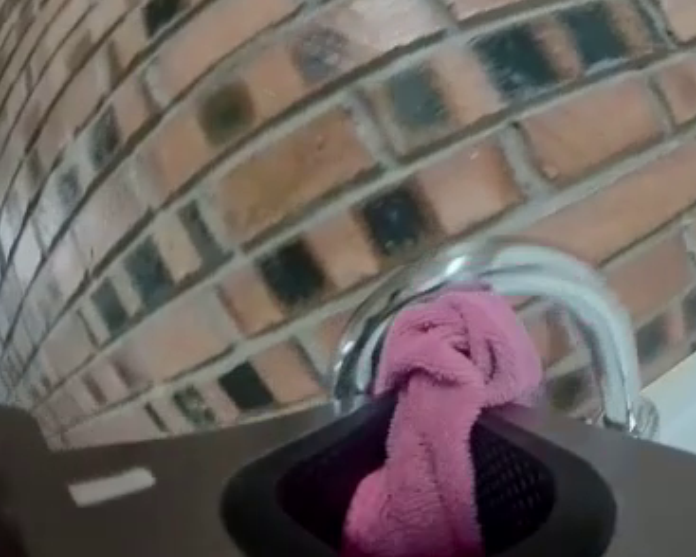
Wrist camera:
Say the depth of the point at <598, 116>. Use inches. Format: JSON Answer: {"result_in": 4.7}
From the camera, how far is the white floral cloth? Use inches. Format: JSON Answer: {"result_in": null}
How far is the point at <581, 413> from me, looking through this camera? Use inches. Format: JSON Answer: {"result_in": 7.2}
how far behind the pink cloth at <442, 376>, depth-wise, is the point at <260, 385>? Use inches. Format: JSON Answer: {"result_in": 5.8}
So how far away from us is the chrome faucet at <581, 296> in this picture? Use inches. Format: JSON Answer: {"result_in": 3.4}
